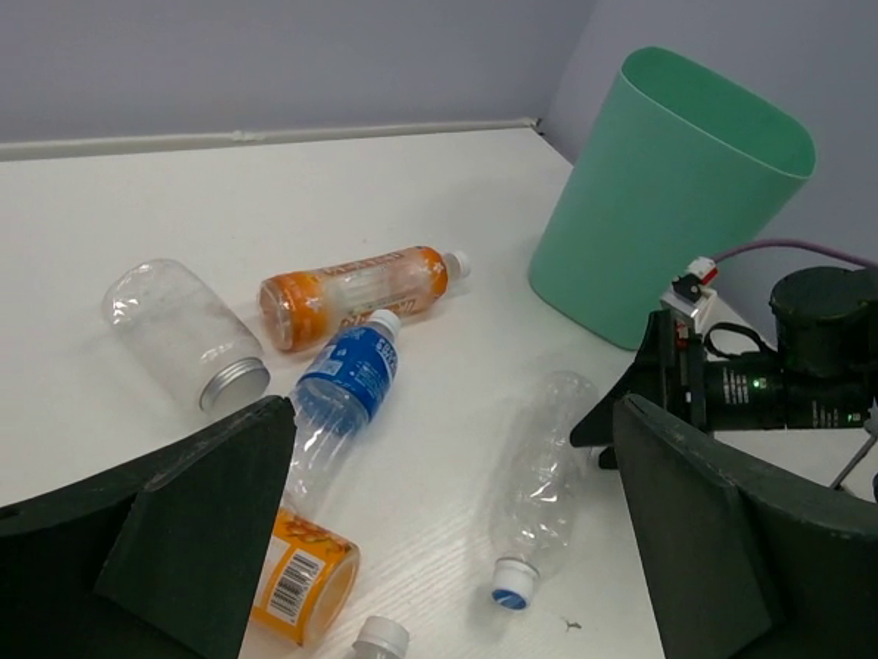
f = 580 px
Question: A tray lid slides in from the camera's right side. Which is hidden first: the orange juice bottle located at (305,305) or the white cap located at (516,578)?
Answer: the white cap

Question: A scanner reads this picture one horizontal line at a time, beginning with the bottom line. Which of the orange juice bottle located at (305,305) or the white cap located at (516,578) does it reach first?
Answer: the white cap

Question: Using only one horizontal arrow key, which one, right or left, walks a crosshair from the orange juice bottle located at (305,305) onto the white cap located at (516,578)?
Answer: right

